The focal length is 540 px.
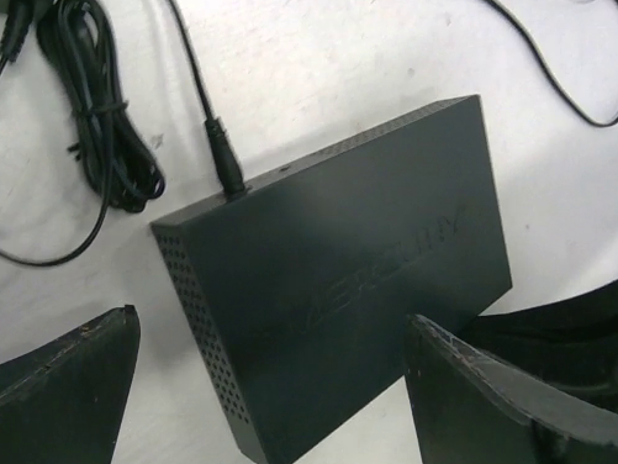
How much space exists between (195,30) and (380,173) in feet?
0.281

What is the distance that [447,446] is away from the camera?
0.348ft

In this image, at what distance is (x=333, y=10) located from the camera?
22.6 cm

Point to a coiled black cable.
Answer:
(106, 120)

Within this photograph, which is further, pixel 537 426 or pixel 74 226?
pixel 74 226

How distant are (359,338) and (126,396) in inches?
3.86

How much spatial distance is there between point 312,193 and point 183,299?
59 millimetres

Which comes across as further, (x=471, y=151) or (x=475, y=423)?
(x=471, y=151)

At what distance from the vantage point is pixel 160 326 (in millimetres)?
187

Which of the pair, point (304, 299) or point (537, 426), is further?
point (304, 299)

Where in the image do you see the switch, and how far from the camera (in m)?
(347, 280), 0.203 m

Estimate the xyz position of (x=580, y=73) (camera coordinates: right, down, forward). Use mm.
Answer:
(172, -100, 350)

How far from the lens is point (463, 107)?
0.239m

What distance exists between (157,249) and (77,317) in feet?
0.114

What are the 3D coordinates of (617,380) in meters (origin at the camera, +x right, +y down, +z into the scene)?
(0.097, 0.047, 0.168)

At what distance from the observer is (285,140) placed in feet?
0.705

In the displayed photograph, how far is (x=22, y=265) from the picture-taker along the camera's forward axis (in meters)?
0.158

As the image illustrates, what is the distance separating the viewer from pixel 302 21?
217 mm

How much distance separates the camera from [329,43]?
22.6 centimetres
